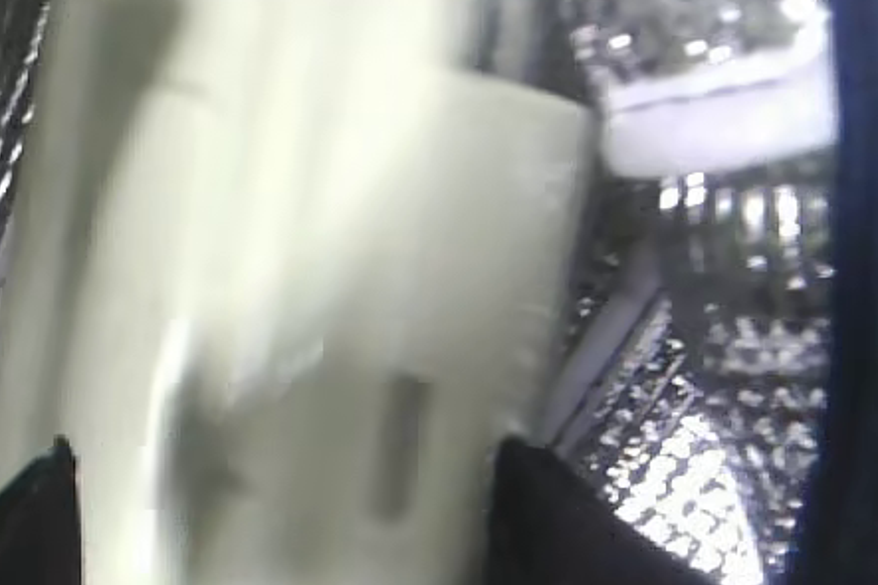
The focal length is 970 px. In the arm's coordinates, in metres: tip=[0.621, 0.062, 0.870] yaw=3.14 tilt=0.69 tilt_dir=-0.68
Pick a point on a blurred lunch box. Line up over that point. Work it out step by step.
Blurred lunch box: at (274, 373)
Going straight down, the gripper lands at: (286, 519)
Offset right in the picture ≈ 0.002 m
Offset up in the picture ≈ 0.018 m
Picture right, in the arm's axes = (cos(yaw), sin(yaw)) = (cos(3.14), sin(3.14)) = (-1.000, 0.002)
Picture up, in the arm's axes = (-sin(yaw), cos(yaw)) = (-0.002, -1.000)
Move = offset right · picture right + offset up · picture up = 0.002 · (-1.000, 0.002) + 0.018 · (-0.002, -1.000) = (-0.002, -0.018) m
Target = tip + move = (0.621, 0.062) + (-0.002, -0.018) = (0.619, 0.044) m
Distance to move = √((-0.002)² + (-0.018)²) = 0.018 m
Already lined up (within 0.02 m)? 0.018 < 0.02, so yes
